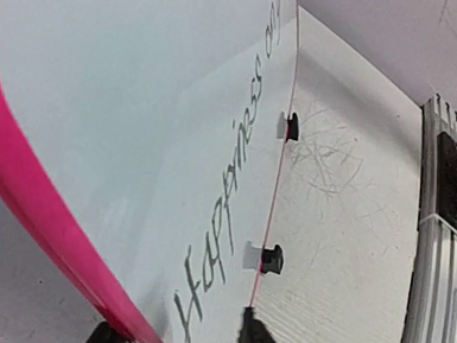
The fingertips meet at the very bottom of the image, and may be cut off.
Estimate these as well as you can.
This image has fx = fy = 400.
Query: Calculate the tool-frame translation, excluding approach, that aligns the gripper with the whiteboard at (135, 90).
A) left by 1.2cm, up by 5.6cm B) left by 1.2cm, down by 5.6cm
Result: A
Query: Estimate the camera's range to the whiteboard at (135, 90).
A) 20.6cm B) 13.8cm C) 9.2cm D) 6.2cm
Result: C
